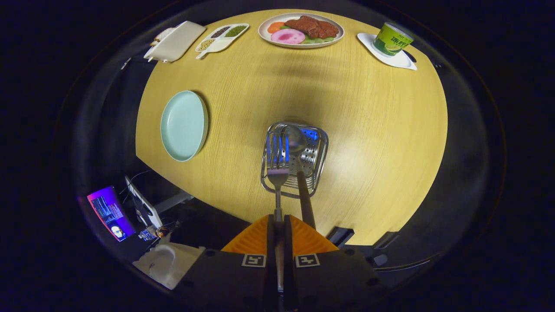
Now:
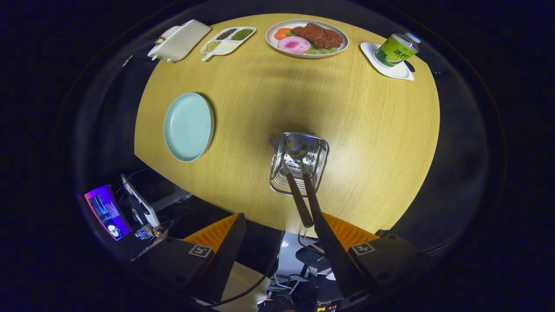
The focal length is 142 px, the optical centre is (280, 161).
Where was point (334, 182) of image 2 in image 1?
[339, 179]
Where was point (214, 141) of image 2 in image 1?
[209, 138]
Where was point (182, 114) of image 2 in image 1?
[178, 113]
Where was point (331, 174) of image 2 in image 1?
[335, 171]
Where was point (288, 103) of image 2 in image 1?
[284, 95]
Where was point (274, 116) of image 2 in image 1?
[270, 109]
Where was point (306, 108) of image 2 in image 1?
[304, 99]
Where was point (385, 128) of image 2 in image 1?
[392, 119]
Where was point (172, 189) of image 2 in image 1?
[176, 190]
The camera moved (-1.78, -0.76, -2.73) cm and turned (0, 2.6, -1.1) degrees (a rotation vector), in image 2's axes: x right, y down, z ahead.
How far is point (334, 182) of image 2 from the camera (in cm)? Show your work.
Same point in image 1: (339, 179)
Lens distortion: small
Corrected for the turn = (339, 179) rotated by (0, -2.6, 1.1) degrees = (331, 180)
Parallax in x = 331 - 334 = -3 px, too small to triangulate
Depth ~ 29.6 cm
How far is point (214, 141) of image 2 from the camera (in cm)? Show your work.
Same point in image 1: (209, 138)
Lens distortion: too large to triangulate
Depth ~ 33.6 cm
